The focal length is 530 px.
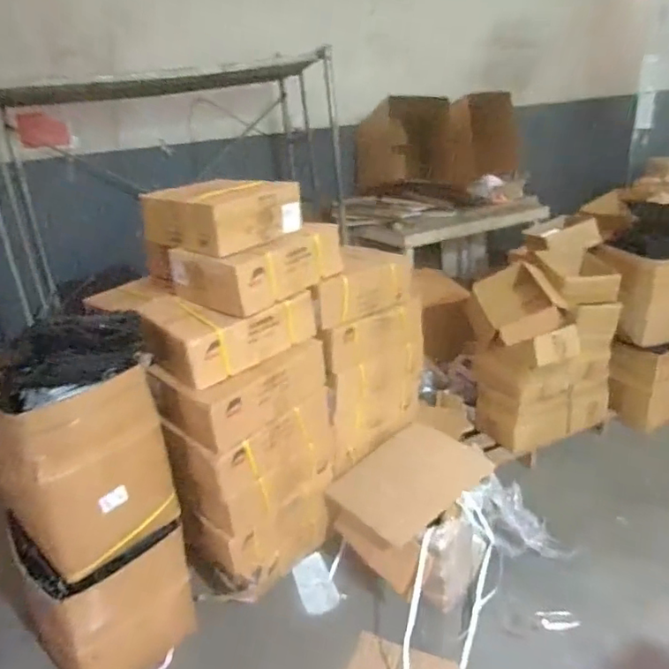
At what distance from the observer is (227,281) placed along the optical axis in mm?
1515

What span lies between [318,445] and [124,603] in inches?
29.24

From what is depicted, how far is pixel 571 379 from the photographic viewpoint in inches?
93.86

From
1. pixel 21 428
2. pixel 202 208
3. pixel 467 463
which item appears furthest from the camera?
pixel 467 463

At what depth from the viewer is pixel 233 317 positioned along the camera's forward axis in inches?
60.40

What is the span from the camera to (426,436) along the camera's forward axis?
210.9 cm

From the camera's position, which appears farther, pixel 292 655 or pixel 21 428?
pixel 292 655

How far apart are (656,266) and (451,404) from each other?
108.4 cm

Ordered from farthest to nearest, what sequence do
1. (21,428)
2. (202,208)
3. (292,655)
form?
(292,655) > (202,208) > (21,428)

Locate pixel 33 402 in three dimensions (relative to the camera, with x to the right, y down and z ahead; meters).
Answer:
(-0.759, 0.170, 1.278)

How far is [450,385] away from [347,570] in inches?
48.35

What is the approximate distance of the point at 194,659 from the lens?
5.487 ft

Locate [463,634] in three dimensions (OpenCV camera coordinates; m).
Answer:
(0.390, 0.923, 1.710)

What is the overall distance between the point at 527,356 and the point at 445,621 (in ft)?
3.448

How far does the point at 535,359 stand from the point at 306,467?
3.505 feet

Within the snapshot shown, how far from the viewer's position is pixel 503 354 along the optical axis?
2.303 m

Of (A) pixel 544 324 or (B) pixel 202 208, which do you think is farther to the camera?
(A) pixel 544 324

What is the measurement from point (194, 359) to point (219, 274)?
10.61 inches

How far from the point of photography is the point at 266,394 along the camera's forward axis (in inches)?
62.77

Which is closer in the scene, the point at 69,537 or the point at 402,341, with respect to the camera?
the point at 69,537

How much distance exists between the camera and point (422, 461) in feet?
6.885

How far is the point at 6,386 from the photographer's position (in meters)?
1.277

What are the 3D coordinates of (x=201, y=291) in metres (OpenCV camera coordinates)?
(-0.415, -0.132, 1.603)
